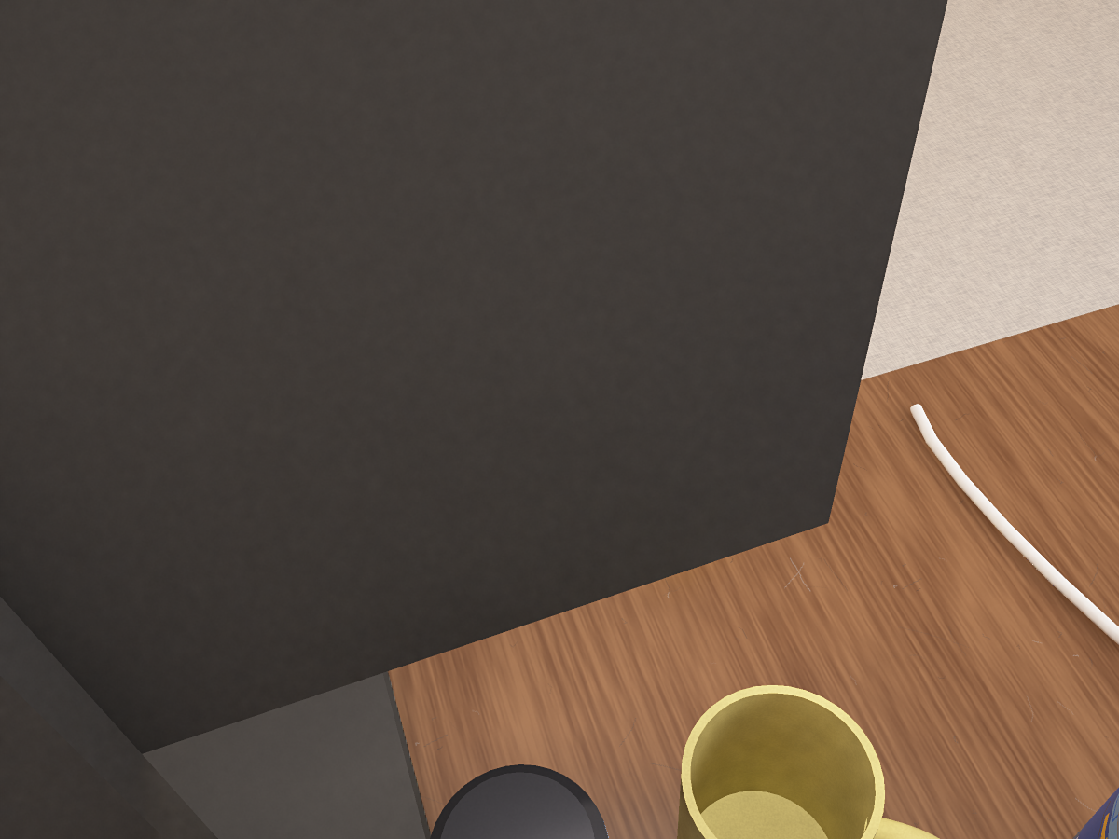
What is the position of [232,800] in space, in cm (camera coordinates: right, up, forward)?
(-13.7, -15.9, 44.9)

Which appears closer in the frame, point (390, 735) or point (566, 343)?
point (566, 343)

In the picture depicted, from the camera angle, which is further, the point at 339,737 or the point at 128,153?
the point at 339,737

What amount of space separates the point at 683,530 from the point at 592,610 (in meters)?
0.133

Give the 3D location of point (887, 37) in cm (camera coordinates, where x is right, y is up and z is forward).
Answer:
(7.8, 9.1, 25.5)

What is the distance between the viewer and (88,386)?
0.825 feet

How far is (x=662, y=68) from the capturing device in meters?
0.240

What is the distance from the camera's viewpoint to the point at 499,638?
50.1 cm

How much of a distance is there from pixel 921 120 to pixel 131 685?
86.64 inches

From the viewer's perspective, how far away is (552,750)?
1.525ft

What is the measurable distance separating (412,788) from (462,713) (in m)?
0.042

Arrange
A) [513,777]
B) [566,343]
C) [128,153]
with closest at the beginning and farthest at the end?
1. [128,153]
2. [566,343]
3. [513,777]

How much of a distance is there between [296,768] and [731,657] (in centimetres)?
19.7

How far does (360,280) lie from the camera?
0.838ft

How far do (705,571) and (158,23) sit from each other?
380 mm

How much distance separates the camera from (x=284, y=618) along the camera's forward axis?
345 millimetres

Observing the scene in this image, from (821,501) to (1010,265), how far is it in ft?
5.648

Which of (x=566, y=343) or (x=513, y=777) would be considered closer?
(x=566, y=343)

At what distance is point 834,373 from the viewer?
348 millimetres

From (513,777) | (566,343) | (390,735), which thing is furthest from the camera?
(390,735)

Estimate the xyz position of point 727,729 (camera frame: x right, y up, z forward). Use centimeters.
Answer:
(6.1, -11.2, 39.0)

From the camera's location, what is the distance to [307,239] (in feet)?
0.794

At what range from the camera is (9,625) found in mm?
292
